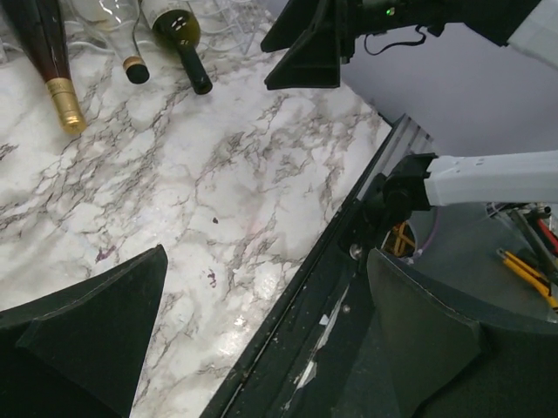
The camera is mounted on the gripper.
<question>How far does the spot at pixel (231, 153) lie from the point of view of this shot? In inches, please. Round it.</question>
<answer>21 in</answer>
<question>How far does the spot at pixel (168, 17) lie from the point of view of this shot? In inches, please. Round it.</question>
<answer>20 in</answer>
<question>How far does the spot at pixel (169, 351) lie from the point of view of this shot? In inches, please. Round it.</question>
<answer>16 in</answer>
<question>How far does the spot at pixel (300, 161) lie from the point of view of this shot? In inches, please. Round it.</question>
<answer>24 in</answer>
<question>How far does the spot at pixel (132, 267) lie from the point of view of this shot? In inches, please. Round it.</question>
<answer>5 in</answer>
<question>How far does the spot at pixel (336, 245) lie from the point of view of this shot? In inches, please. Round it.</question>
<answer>22 in</answer>
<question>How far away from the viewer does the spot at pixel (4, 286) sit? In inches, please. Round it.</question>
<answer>14 in</answer>
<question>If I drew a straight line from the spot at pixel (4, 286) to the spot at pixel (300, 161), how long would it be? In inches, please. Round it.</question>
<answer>17 in</answer>
